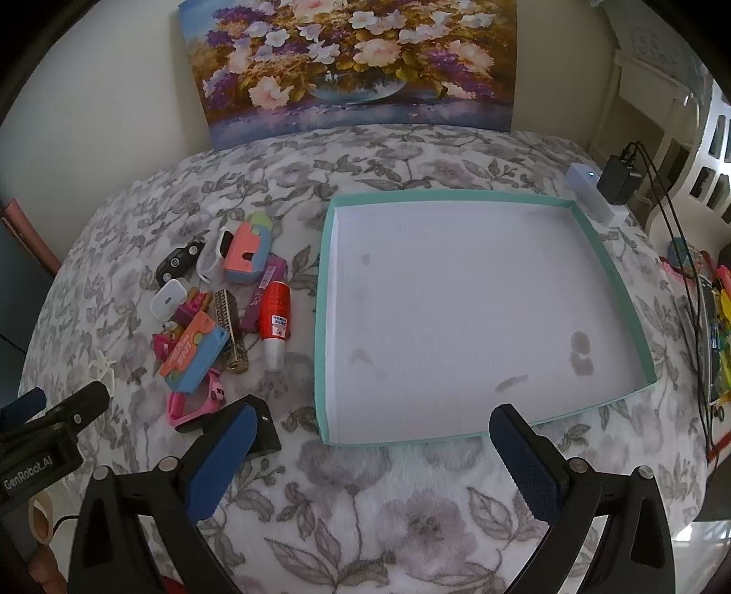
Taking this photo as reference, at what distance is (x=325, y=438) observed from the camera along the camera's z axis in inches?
6.79

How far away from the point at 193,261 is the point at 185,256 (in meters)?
0.013

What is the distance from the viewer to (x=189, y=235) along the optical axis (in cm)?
31.5

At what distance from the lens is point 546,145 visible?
37.0 cm

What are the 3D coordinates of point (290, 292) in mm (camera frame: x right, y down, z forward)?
(-74, -27, 252)

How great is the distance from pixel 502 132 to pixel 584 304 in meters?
0.373

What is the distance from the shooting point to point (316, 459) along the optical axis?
0.598ft

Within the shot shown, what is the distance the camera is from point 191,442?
0.190 meters

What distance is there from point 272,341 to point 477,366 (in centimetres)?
16.0

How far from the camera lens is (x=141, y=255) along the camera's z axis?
31.4cm

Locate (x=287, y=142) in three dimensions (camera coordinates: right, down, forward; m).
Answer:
(-0.147, -0.318, 0.409)

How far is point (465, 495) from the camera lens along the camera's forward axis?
0.160m

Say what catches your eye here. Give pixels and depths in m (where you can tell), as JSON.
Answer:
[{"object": "black adapter", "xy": [617, 176]}, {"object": "empty teal-rimmed tray", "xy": [322, 293], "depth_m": 0.216}, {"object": "flower painting", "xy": [352, 64]}]

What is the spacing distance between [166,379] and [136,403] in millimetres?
87

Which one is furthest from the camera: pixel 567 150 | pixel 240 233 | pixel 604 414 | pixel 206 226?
pixel 567 150

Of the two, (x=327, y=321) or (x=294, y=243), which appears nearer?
(x=327, y=321)

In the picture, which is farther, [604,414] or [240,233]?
[240,233]

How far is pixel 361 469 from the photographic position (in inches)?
6.97
